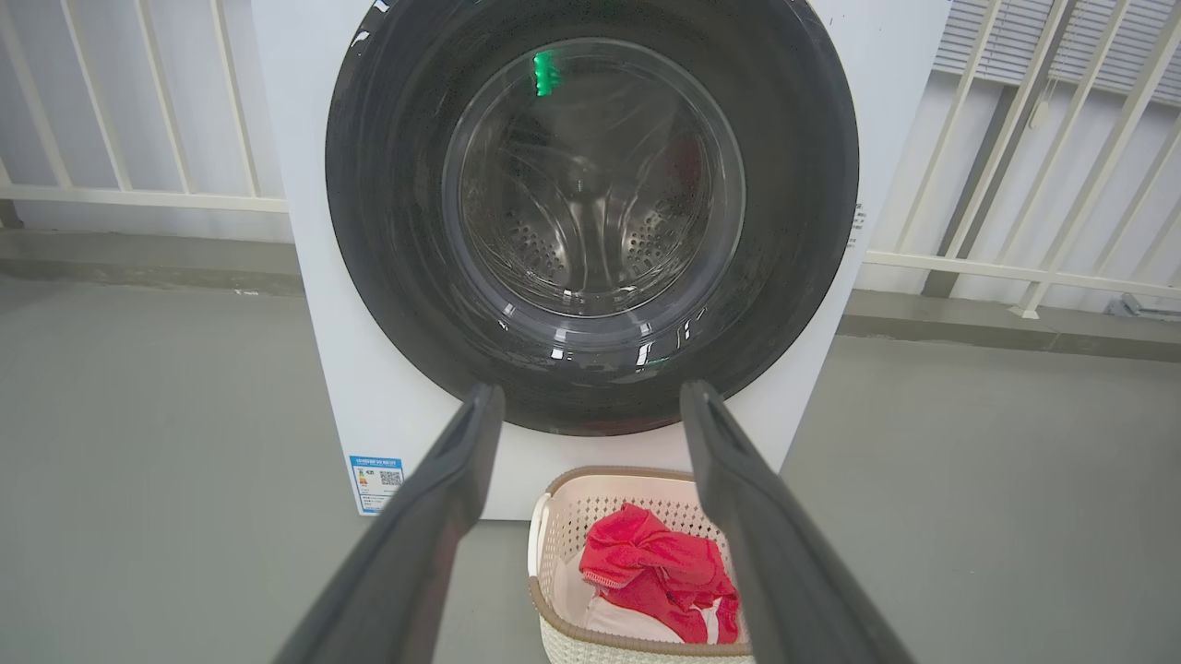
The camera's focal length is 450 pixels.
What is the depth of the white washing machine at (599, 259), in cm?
46.6
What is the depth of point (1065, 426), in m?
0.94
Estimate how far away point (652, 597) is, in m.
0.45
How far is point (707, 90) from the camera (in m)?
0.38
